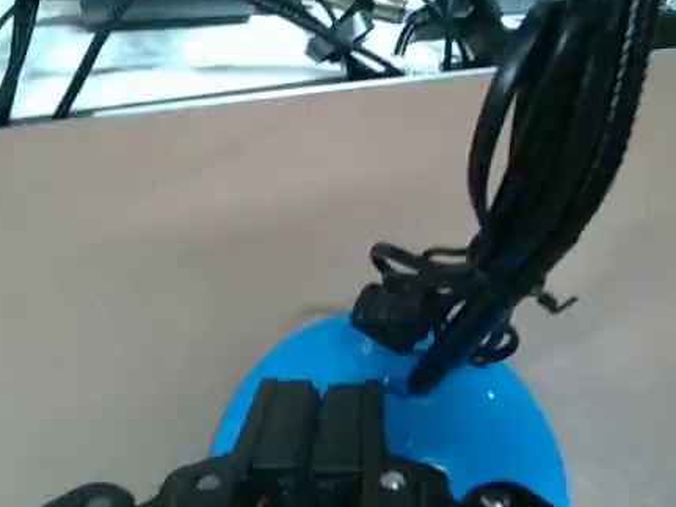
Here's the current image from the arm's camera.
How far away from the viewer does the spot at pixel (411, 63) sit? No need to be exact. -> Around 36 centimeters.
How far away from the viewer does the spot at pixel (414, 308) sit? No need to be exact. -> Around 20 centimeters.
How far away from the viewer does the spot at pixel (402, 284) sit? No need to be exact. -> Around 20 centimeters.
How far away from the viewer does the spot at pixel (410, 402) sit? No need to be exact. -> Around 25 centimeters.
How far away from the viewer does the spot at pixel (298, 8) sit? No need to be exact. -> Around 30 centimeters.
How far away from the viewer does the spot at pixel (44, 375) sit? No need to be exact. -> Around 24 centimeters.
